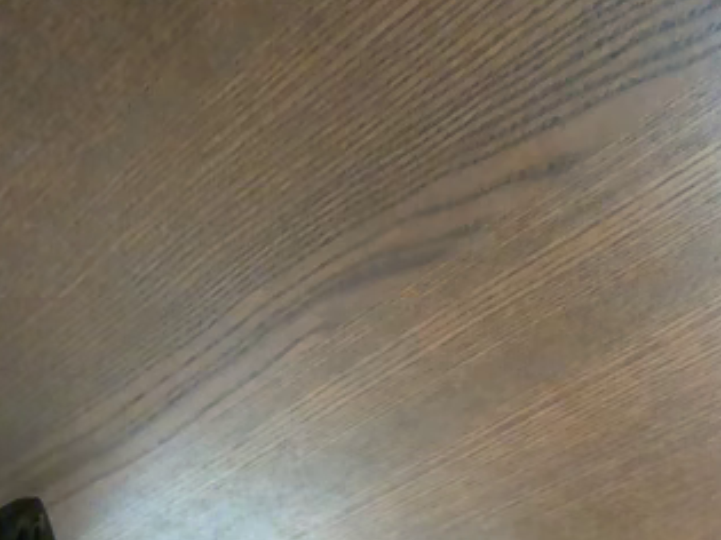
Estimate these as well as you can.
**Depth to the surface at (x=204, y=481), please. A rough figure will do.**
roughly 12 in

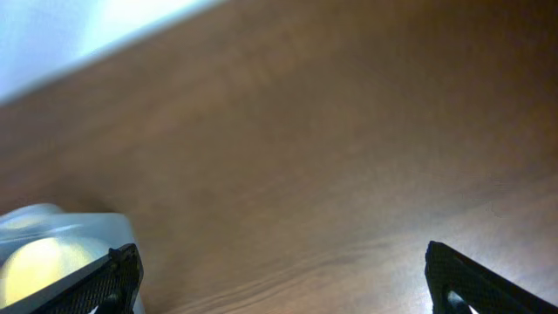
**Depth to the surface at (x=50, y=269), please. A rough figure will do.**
roughly 14 in

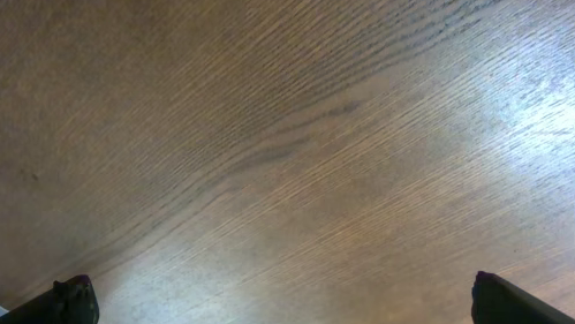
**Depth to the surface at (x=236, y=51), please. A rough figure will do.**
roughly 8 in

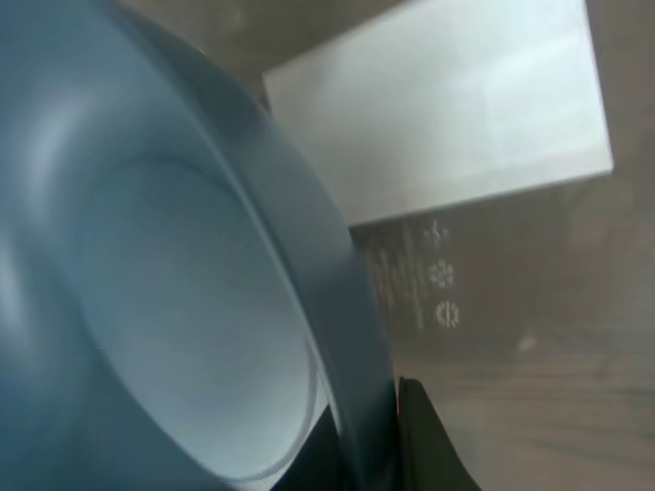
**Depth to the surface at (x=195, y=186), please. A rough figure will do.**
roughly 5 in

